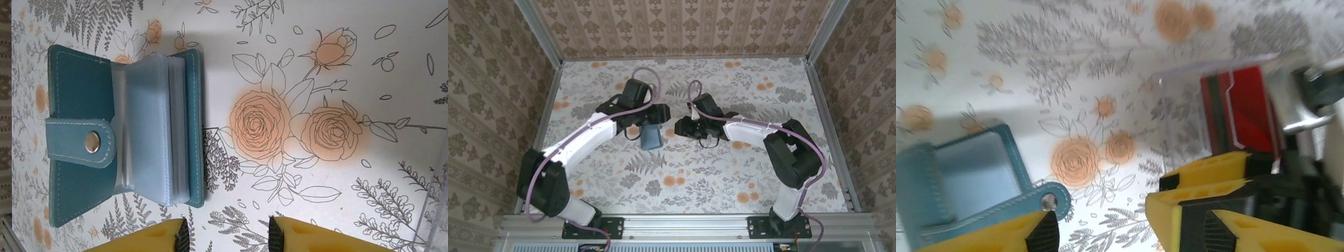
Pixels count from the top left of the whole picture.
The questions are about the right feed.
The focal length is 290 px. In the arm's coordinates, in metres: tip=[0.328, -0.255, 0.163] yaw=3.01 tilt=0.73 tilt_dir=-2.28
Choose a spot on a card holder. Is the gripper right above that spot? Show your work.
Card holder: pixel (962, 184)
Going straight down, the gripper lands at: (1050, 187)
Offset right in the picture: about -0.059 m
Offset up in the picture: about 0.006 m
Picture right, in the arm's axes = (cos(yaw), sin(yaw)) = (cos(3.01), sin(3.01)) = (-0.991, 0.131)
Picture up, in the arm's axes = (-sin(yaw), cos(yaw)) = (-0.131, -0.991)
Move = offset right * picture right + offset up * picture up = -0.059 * (-0.991, 0.131) + 0.006 * (-0.131, -0.991) = (0.058, -0.014) m
Goal = tip + move = (0.328, -0.255) + (0.058, -0.014) = (0.386, -0.269) m
Length of the move = sqrt(0.058^2 + (-0.014)^2) = 0.060 m
Lined up (within 0.02 m)? 0.060 >= 0.02, so no
